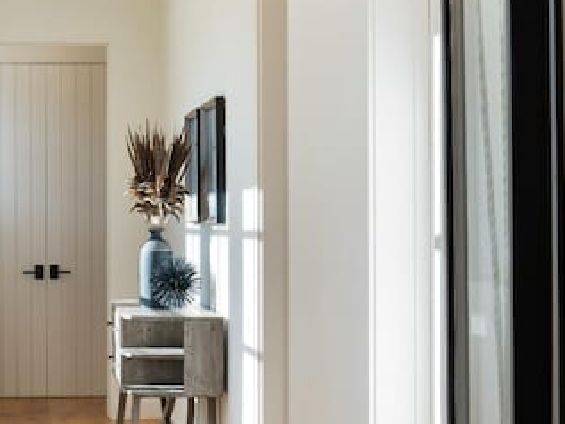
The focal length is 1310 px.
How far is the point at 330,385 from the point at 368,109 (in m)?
0.85

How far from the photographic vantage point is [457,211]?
199 centimetres

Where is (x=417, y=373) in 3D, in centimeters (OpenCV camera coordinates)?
(33, 40, 327)

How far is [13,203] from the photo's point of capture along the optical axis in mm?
9587

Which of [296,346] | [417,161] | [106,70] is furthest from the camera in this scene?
[106,70]

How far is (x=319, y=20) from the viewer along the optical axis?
3.93 meters

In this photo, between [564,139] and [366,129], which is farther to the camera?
[366,129]

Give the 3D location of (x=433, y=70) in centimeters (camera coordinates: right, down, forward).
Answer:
(36, -34, 320)

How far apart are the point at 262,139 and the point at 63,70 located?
196 inches

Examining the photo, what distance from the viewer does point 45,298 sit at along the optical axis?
9.56m

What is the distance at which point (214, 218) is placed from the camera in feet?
19.6

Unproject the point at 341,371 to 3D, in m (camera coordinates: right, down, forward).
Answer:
(0.16, 0.44, 3.60)

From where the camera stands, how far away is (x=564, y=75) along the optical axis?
163 centimetres

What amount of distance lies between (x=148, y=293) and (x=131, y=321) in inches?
18.4

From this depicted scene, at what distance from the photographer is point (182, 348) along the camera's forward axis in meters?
6.12

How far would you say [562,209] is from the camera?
5.36 ft

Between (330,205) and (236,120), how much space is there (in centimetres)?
185

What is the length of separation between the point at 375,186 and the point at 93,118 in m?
6.66

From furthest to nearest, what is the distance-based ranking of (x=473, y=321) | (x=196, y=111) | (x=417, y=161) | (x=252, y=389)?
1. (x=196, y=111)
2. (x=252, y=389)
3. (x=417, y=161)
4. (x=473, y=321)

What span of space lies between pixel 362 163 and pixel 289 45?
111cm

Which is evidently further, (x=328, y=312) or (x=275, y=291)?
(x=275, y=291)

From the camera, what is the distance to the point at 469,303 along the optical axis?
6.41 feet

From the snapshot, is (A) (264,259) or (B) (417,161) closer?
(B) (417,161)
